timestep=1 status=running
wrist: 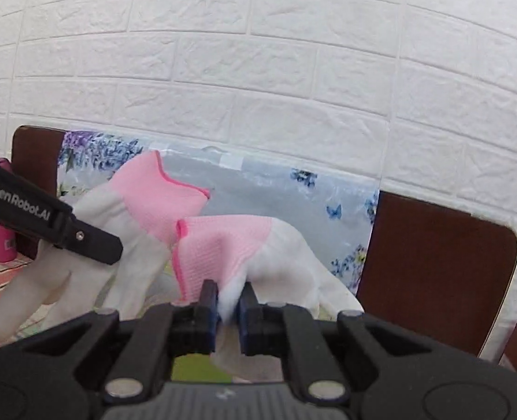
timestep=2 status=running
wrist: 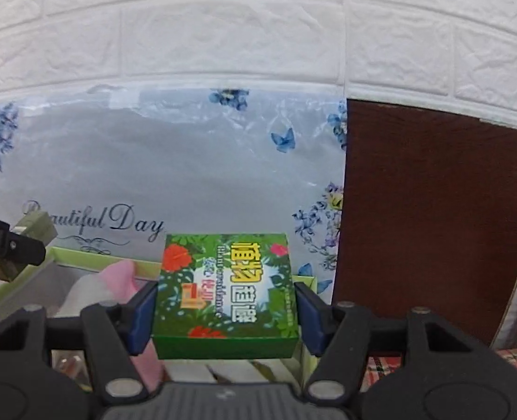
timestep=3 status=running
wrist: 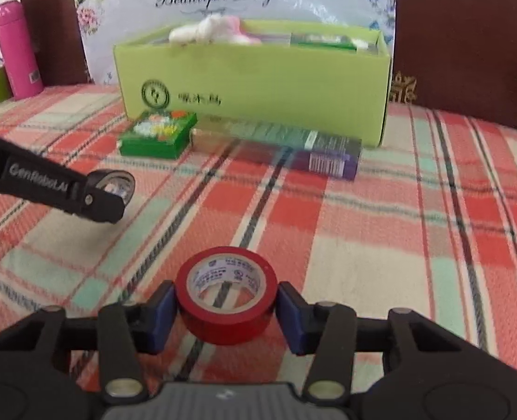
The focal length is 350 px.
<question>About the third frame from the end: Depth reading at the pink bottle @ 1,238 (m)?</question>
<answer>0.510 m</answer>
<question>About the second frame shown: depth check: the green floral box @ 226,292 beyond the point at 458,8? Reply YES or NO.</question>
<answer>NO</answer>
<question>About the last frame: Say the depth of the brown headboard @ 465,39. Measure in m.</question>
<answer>0.340 m</answer>
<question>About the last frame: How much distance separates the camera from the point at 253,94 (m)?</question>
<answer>0.307 m</answer>
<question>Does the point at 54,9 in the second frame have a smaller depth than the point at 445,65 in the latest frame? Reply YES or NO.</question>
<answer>YES</answer>
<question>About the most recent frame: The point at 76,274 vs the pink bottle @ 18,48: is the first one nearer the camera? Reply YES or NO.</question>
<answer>YES</answer>
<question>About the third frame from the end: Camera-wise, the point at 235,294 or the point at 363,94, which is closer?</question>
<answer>The point at 235,294</answer>
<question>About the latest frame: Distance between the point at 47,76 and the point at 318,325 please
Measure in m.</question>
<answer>0.679 m</answer>
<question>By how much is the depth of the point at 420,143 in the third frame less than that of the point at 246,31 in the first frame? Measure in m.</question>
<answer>0.091 m</answer>
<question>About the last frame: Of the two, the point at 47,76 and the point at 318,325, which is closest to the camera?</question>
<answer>The point at 318,325</answer>
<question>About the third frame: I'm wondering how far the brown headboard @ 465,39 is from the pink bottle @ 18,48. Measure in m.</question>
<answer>0.704 m</answer>
